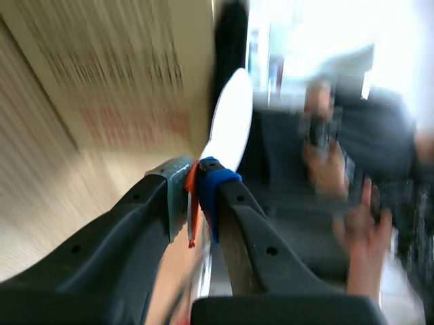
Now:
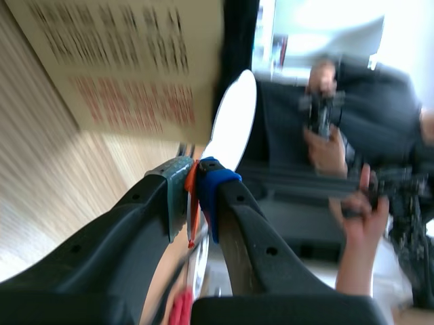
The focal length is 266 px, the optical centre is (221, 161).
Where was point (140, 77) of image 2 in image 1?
[136, 93]
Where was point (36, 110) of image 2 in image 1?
[36, 129]
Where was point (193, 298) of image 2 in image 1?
hidden
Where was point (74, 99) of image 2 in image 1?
[73, 118]
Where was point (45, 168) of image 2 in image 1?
[42, 187]
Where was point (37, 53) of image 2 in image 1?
[38, 75]
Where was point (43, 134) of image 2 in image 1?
[41, 152]
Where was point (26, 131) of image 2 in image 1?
[25, 149]
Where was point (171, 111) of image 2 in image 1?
[167, 126]
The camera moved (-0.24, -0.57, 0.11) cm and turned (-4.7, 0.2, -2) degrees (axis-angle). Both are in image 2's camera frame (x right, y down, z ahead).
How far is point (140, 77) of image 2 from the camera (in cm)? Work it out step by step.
In image 1: (136, 93)
Lens distortion: small
Corrected for the turn = (136, 93) rotated by (4.7, -0.2, 2) degrees = (136, 66)
Disparity in y = 66 - 77 = -11 px
Pixels from centre = 66 - 161 = -95 px
Depth = (focal length * move down - pixels from centre * move ahead) / disparity = (266 * (-0.57) - (-95) * 0.11) / (-11) = (-151.62 - (-10.45)) / (-11) = -141.17 / (-11) = 12.8 cm
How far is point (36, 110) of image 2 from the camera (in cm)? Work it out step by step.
In image 1: (36, 129)
Lens distortion: small
Corrected for the turn = (36, 129) rotated by (4.7, -0.2, 2) degrees = (34, 100)
Disparity in y = 100 - 110 = -10 px
Pixels from centre = 100 - 161 = -61 px
Depth = (focal length * move down - pixels from centre * move ahead) / disparity = (266 * (-0.57) - (-61) * 0.11) / (-10) = (-151.62 - (-6.71)) / (-10) = -144.91 / (-10) = 14.5 cm
